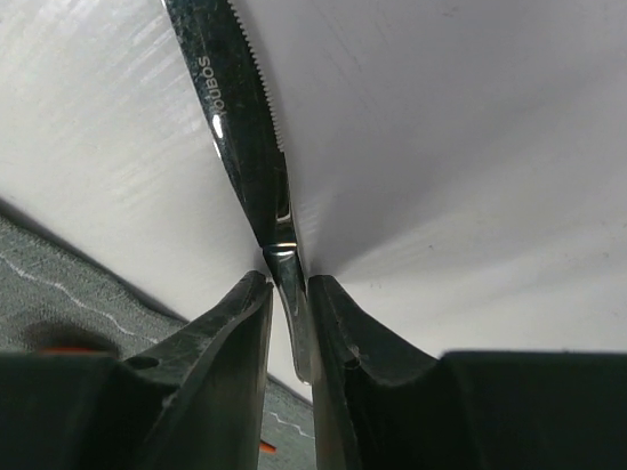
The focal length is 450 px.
Input: Note to self: check how much farther the surface at (594, 276) is from the camera than the surface at (471, 199). Answer in centimeters.
Output: 2.8
Input: Note to self: check how much farther the surface at (283, 427) is from the camera than the surface at (621, 464). Answer in centimeters.
Output: 22.1
Input: Note to self: check how much farther the surface at (227, 80) is from the camera than the surface at (342, 372). Answer in centimeters.
Output: 2.6
Input: What's the z-distance of the surface at (255, 427) from the camera (centimeters)?
Output: 10.6
